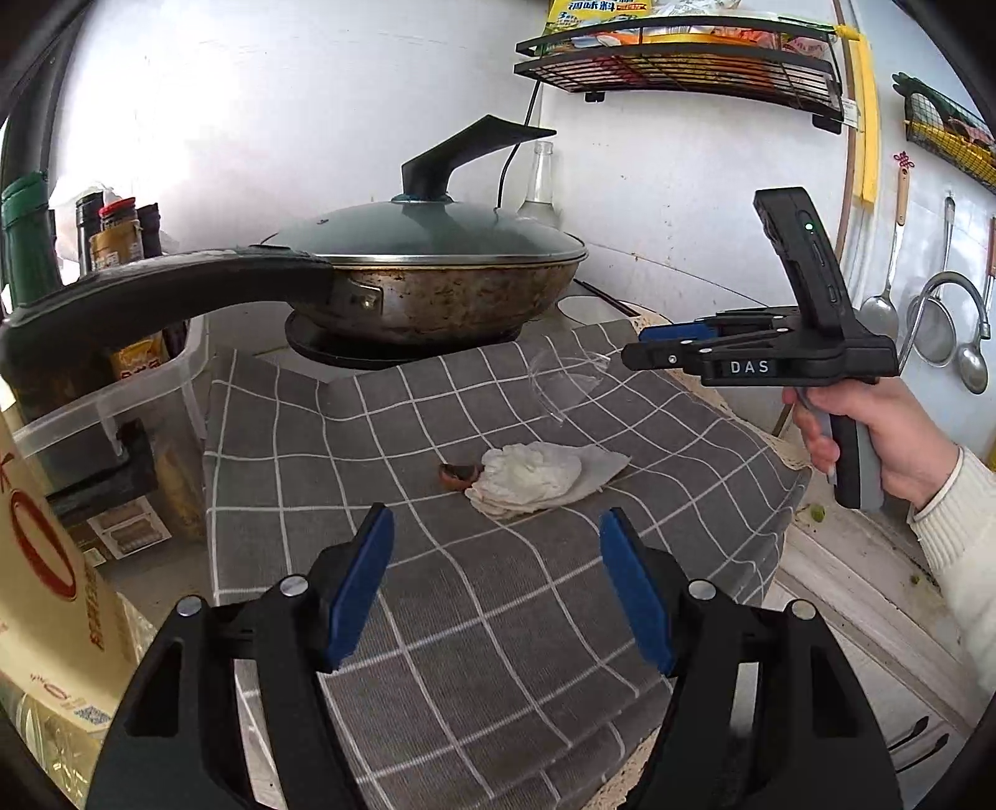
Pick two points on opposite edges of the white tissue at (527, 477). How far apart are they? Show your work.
Actual size ≈ 8.6 cm
Edge pixels: (467, 489), (628, 457)
Size in pixels = √((628 - 467)² + (489 - 457)²) = 164 px
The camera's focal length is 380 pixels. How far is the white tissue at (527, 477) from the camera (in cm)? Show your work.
Depth = focal length × actual size / size in pixels = 380 × 8.6 / 164 = 19.9 cm
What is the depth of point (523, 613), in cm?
13.5
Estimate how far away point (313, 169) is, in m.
0.361
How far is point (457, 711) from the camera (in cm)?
10.2
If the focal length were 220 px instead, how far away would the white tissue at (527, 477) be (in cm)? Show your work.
Depth = focal length × actual size / size in pixels = 220 × 8.6 / 164 = 11.5 cm
